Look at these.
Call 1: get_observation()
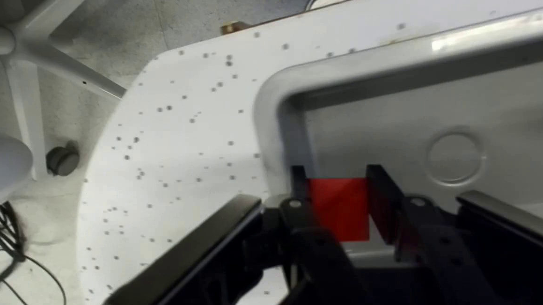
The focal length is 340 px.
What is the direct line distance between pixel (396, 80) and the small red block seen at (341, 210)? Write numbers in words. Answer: Thirteen centimetres
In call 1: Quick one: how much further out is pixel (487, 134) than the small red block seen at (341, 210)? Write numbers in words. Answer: Nine centimetres
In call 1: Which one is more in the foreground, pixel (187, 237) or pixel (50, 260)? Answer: Pixel (187, 237)
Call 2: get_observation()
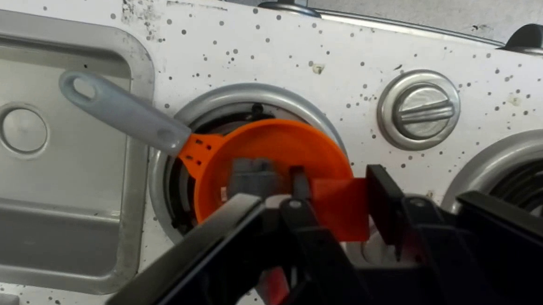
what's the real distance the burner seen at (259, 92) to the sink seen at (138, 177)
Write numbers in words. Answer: Ten centimetres
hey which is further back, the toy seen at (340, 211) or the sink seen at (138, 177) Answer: The sink
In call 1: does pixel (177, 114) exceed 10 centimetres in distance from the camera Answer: Yes
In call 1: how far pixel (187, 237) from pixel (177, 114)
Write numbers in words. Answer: Twelve centimetres
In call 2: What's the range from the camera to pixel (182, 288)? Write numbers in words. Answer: Eight centimetres
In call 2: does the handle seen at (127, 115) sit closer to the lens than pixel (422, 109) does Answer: Yes
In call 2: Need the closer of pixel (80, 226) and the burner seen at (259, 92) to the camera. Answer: The burner seen at (259, 92)
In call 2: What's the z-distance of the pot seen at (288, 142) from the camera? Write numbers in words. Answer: Eighteen centimetres
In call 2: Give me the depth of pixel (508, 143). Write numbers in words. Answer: Twenty-two centimetres
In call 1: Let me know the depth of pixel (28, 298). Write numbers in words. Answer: One hundred ten centimetres
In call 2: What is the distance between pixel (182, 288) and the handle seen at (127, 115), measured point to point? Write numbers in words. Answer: Twelve centimetres
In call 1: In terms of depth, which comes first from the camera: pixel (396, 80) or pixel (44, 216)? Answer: Pixel (396, 80)
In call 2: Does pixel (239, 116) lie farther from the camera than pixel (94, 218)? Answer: No
